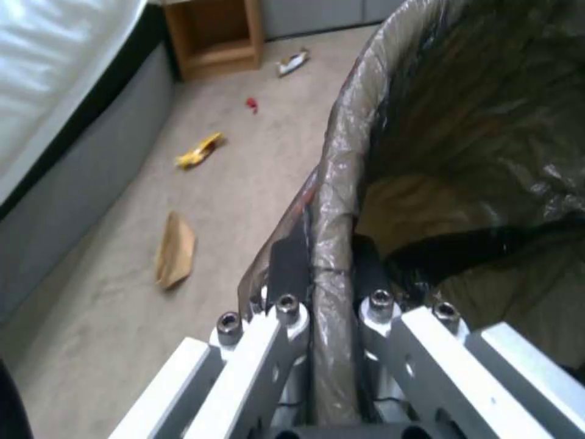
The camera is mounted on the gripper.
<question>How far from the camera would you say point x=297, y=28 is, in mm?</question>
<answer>about 1668 millimetres</answer>
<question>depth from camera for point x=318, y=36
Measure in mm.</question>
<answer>about 1622 millimetres</answer>
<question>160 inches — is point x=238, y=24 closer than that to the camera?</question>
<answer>yes</answer>
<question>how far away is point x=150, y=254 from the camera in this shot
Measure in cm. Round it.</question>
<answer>about 76 centimetres</answer>
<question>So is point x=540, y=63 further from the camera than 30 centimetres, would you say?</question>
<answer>no</answer>
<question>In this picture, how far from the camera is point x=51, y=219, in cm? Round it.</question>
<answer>about 74 centimetres</answer>
